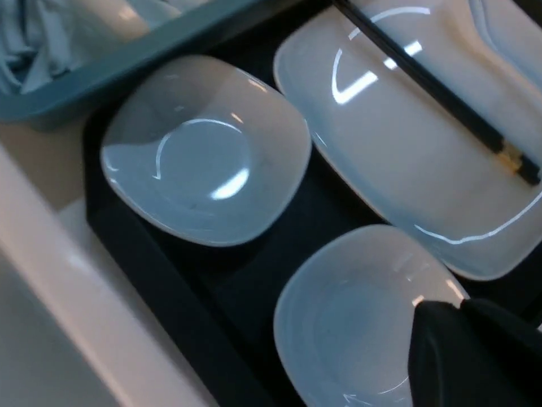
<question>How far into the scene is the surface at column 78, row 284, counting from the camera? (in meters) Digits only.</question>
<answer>0.179</answer>
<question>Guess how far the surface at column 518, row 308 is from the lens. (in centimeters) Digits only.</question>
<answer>36.9</answer>
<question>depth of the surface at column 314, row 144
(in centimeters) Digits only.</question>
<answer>37.5</answer>
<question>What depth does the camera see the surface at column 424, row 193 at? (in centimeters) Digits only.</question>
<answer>38.3</answer>
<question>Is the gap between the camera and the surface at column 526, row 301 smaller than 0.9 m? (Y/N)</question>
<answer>Y</answer>
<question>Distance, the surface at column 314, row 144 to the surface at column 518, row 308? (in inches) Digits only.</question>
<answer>7.3</answer>
